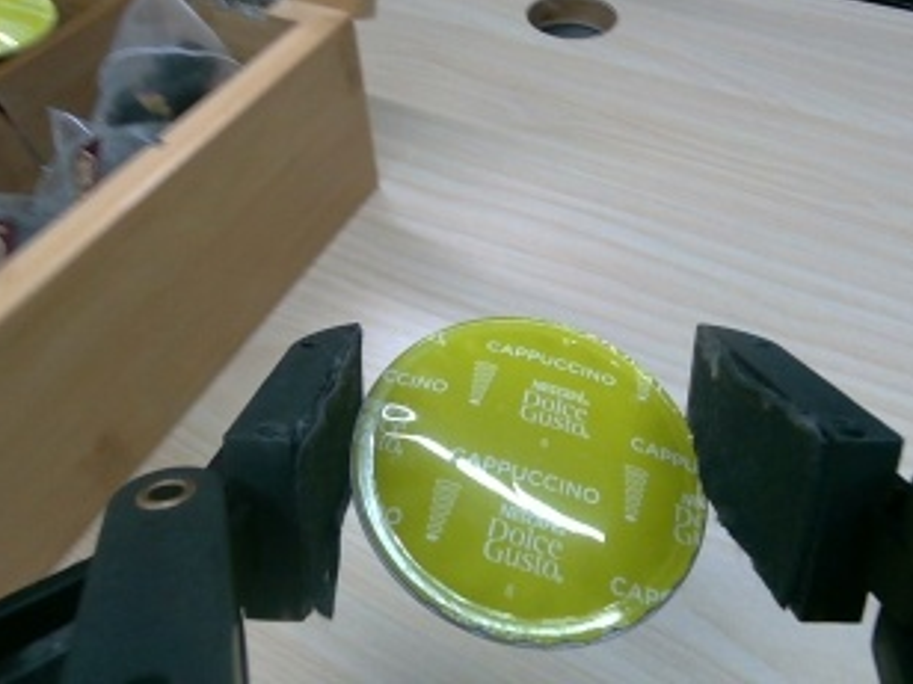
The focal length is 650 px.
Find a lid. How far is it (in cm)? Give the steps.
Pixel: (529, 493)
Edge pixels: (354, 481), (698, 481)
Span in the image = 698 - 354 = 344 px
Actual span ≈ 5.1 cm
Depth = focal length × actual span / span in the image = 650 × 5.1 / 344 = 9.6 cm
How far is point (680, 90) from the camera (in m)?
0.310
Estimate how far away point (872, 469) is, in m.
0.068
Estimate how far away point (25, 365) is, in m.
0.147
